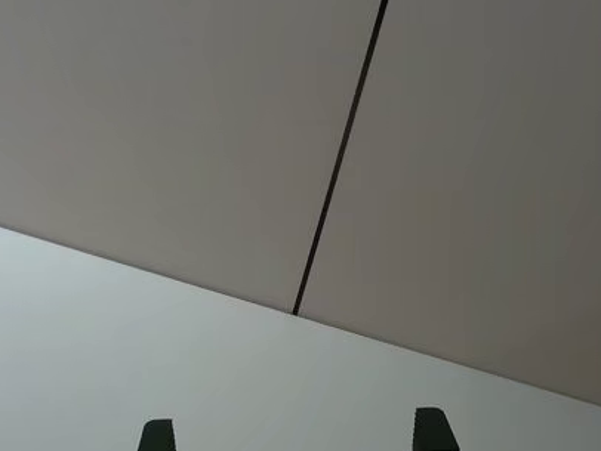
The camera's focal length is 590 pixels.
Depth of pixel (x=469, y=431) from the viewer?
(1) 147.6 cm (2) 275.0 cm (3) 79.3 cm (4) 42.6 cm

(4) 42.6 cm

Which sits closer to the camera, pixel (x=132, y=419) or pixel (x=332, y=388), in this frame?
(1) pixel (x=132, y=419) (2) pixel (x=332, y=388)

(1) pixel (x=132, y=419)

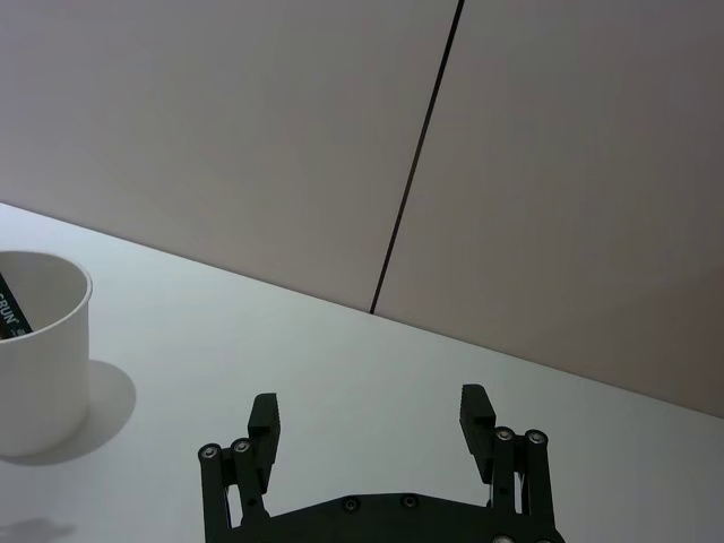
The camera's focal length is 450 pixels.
Depth of the cup at pixel (x=40, y=361) from the viewer?
(1) 24.6 cm (2) 5.7 cm (3) 15.1 cm (4) 9.3 cm

(1) 24.6 cm

Which sits closer to the camera, pixel (x=128, y=430) or pixel (x=684, y=358), in this frame?
(1) pixel (x=684, y=358) (2) pixel (x=128, y=430)

(2) pixel (x=128, y=430)

